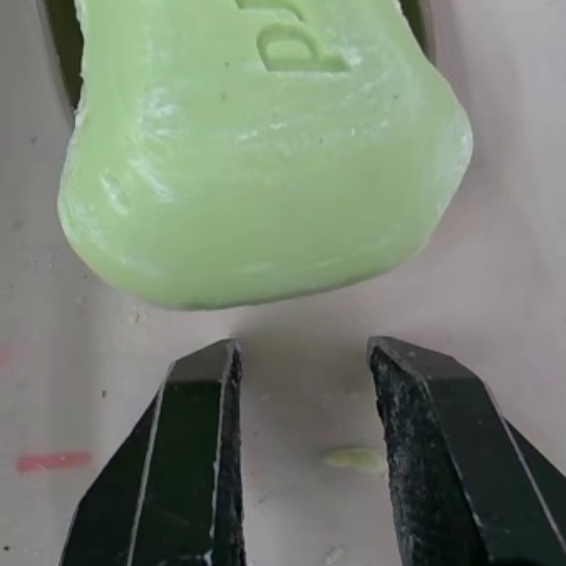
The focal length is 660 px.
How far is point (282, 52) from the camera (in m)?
0.07
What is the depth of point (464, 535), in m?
0.06
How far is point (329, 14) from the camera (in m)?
0.07
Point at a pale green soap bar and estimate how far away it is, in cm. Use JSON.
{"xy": [270, 148], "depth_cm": 6.7}
